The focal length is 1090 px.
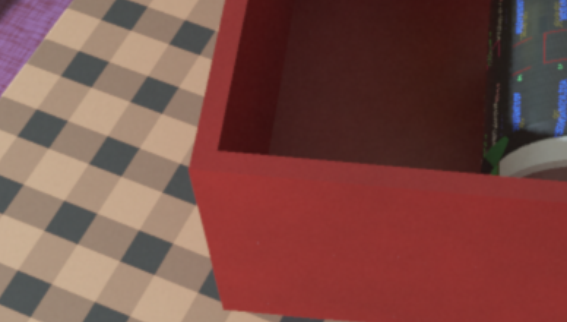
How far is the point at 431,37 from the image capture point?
1.883 feet

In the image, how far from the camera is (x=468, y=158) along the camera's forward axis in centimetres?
53.2

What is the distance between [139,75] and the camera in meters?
0.574

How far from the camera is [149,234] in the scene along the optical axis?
522mm
